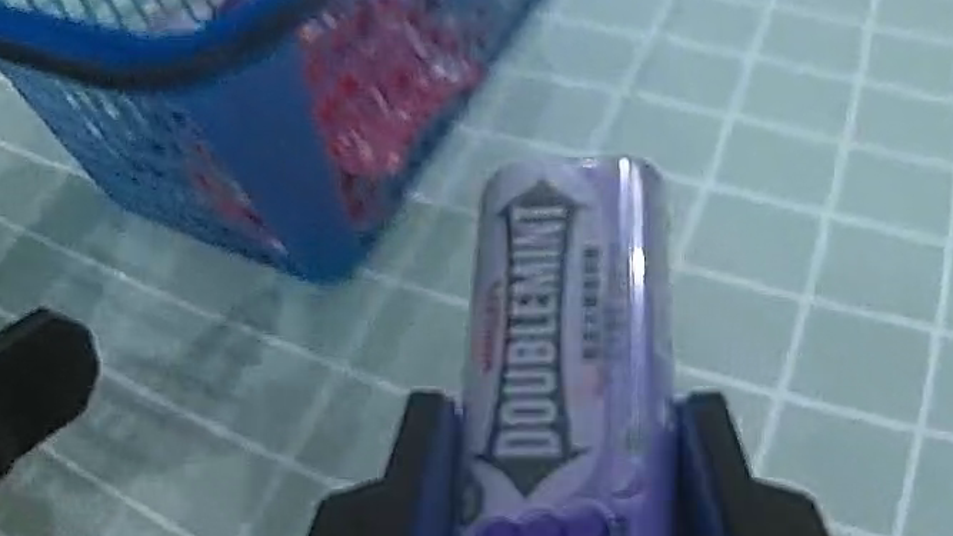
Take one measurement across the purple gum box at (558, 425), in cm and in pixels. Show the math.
Real size ≈ 2.7 cm
Edges: (462, 425), (675, 425)
Size in the image = 675 − 462 = 213 px
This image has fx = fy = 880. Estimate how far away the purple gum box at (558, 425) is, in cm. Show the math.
Depth = focal length × real size / size in the image = 880 × 2.7 / 213 = 11.2 cm
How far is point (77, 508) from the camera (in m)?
0.25
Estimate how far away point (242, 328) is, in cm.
29.4
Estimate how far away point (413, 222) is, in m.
0.32
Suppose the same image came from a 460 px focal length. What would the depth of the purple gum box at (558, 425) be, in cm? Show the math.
Depth = focal length × real size / size in the image = 460 × 2.7 / 213 = 5.8 cm
